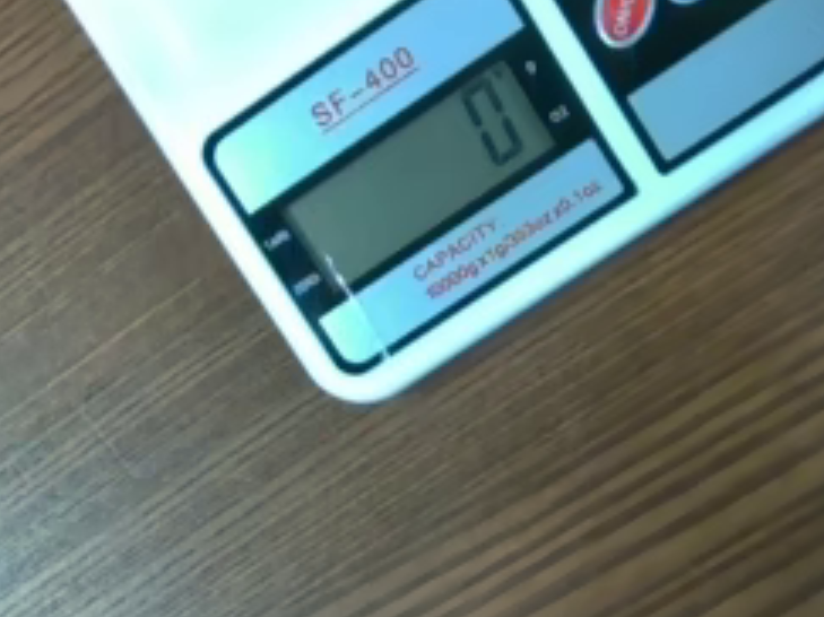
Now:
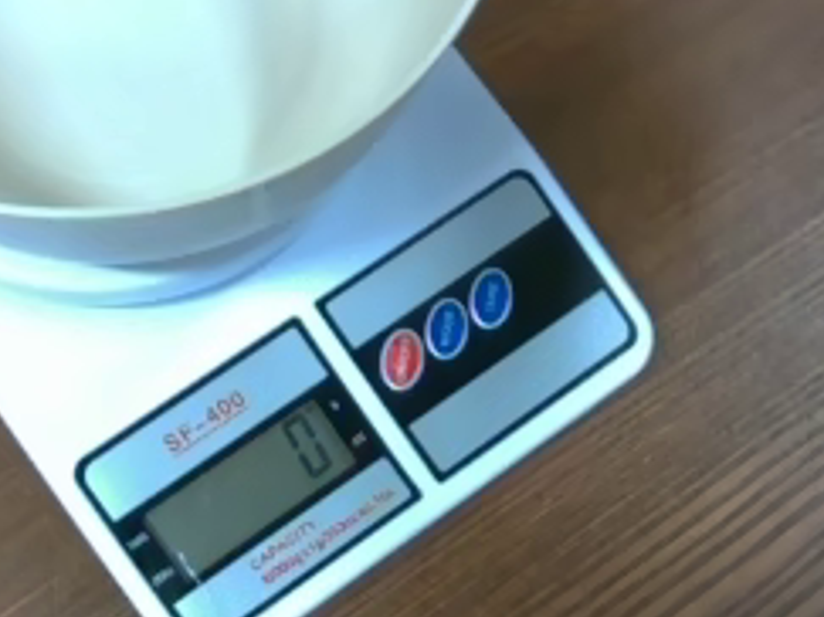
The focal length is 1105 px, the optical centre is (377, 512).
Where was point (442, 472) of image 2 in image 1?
[667, 161]
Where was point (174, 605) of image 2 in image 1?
[319, 320]
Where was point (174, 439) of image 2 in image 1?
[324, 110]
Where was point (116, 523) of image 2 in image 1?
[252, 217]
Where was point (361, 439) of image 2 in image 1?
[562, 114]
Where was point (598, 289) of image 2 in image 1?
out of view
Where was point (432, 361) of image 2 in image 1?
[666, 5]
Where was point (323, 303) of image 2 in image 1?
out of view
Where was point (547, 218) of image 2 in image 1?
out of view
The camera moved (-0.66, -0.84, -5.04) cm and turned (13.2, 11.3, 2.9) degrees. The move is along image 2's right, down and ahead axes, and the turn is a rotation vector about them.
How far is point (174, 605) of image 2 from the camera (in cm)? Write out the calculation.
Match in image 1: (319, 320)
Lens distortion: small
With the camera's turn undone = (319, 320) rotated by (-13.2, -11.3, -2.9) degrees = (93, 584)
Shift in x = 93 - 174 = -81 px
Pixels from centre = 93 - 377 = -284 px
Depth = (focal length * move right - pixels from centre * move ahead) / shift = (1105 * (-0.66) - (-284) * (-5.04)) / (-81) = (-729.3 - 1431.36) / (-81) = -2160.66 / (-81) = 26.7 cm
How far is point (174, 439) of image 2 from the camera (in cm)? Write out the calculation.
Match in image 1: (324, 110)
Lens distortion: small
With the camera's turn undone = (324, 110) rotated by (-13.2, -11.3, -2.9) degrees = (95, 382)
Shift in x = 95 - 174 = -79 px
Pixels from centre = 95 - 377 = -282 px
Depth = (focal length * move right - pixels from centre * move ahead) / shift = (1105 * (-0.66) - (-282) * (-5.04)) / (-79) = (-729.3 - 1421.28) / (-79) = -2150.58 / (-79) = 27.2 cm
